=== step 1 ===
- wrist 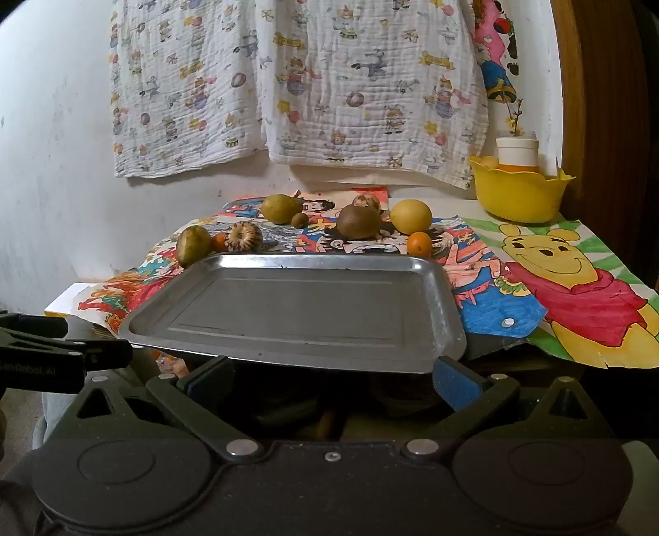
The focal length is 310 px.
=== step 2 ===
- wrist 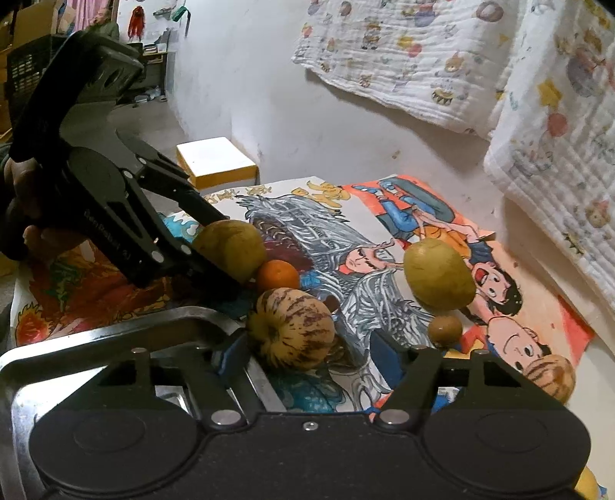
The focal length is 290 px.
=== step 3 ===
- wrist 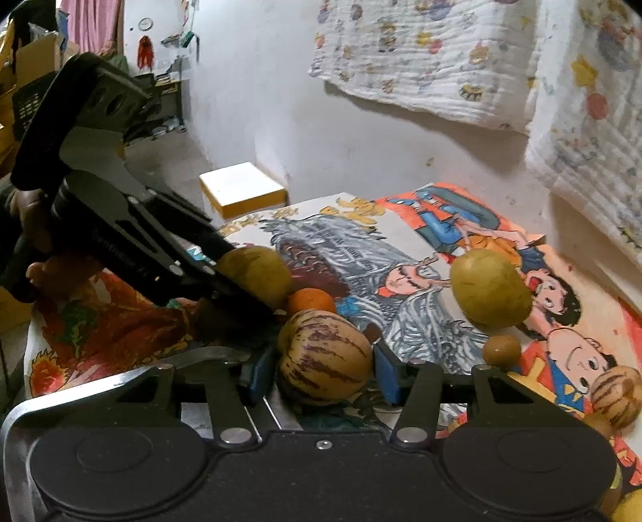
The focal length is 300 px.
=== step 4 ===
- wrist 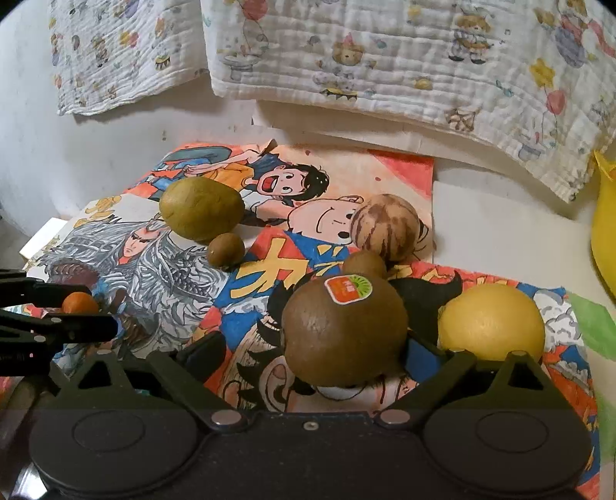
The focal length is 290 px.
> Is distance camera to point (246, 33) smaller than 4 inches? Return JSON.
{"result": false}
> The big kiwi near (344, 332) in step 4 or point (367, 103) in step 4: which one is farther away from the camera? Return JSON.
{"result": "point (367, 103) in step 4"}
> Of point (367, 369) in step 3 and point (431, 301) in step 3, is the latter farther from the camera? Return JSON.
{"result": true}
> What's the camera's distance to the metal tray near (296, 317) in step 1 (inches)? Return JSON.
{"result_in": 11.1}
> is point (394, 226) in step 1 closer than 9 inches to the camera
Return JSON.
{"result": false}
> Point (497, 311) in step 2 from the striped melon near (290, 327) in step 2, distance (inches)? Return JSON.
{"result_in": 9.0}
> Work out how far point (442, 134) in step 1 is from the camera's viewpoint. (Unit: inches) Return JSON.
{"result_in": 21.4}
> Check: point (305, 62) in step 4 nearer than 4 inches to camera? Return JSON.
{"result": false}
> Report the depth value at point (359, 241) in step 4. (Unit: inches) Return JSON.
{"result_in": 8.0}
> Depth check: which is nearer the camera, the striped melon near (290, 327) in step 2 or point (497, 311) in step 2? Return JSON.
{"result": "striped melon near (290, 327) in step 2"}
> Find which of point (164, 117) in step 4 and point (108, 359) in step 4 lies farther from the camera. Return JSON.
{"result": "point (164, 117) in step 4"}
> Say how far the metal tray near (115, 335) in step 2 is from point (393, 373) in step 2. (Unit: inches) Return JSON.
{"result_in": 6.5}
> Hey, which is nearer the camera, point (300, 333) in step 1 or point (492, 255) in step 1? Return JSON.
{"result": "point (300, 333) in step 1"}
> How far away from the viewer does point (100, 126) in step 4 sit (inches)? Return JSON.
{"result_in": 16.8}
